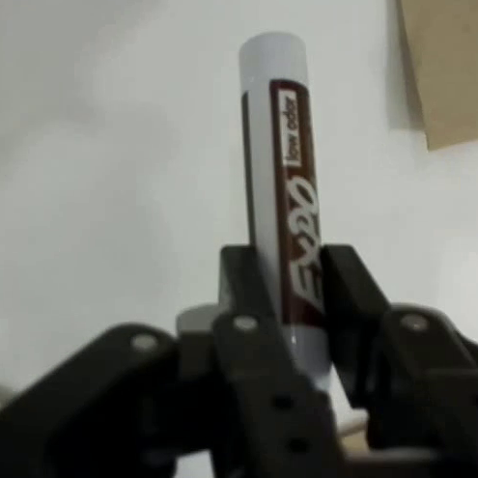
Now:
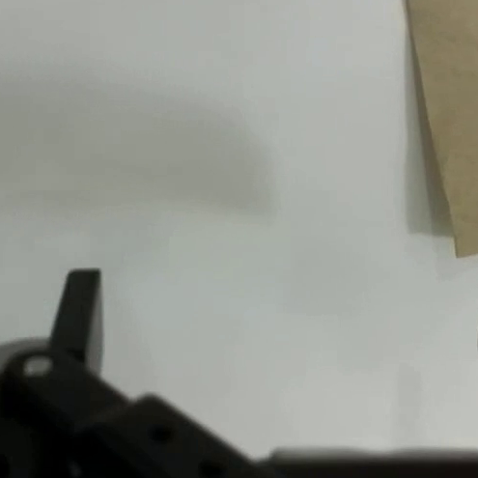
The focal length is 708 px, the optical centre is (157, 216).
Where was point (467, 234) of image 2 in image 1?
[438, 129]
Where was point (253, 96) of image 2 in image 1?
[248, 13]
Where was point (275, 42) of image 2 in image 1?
out of view
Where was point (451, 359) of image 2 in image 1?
[424, 236]
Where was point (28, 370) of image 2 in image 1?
on the gripper
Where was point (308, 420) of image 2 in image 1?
hidden
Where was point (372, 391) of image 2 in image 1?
hidden
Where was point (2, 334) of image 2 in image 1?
[42, 228]
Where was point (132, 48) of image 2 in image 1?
out of view
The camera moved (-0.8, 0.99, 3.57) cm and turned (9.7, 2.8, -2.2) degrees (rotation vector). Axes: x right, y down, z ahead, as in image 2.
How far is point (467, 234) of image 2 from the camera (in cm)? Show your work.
In image 1: (438, 129)
Lens distortion: small
With the camera's turn undone = (438, 129) rotated by (-9.7, -2.8, 2.2) degrees = (398, 260)
Shift in x = 398 - 467 = -69 px
Pixels from centre = 398 - 157 = 241 px
Depth = (focal length * move right - pixels from centre * move ahead) / shift = (708 * (-0.8) - 241 * 3.57) / (-69) = (-566.4 - 860.37) / (-69) = -1426.77 / (-69) = 20.7 cm
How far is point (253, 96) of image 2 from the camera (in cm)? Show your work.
In image 1: (248, 13)
Lens distortion: small
With the camera's turn undone = (248, 13) rotated by (-9.7, -2.8, 2.2) degrees = (216, 141)
Shift in y = 141 - 96 = 45 px
Pixels from centre = 141 - 216 = -75 px
Depth = (focal length * move down - pixels from centre * move ahead) / shift = (708 * 0.99 - (-75) * 3.57) / 45 = (700.92 - (-267.75)) / 45 = 968.67 / 45 = 21.5 cm
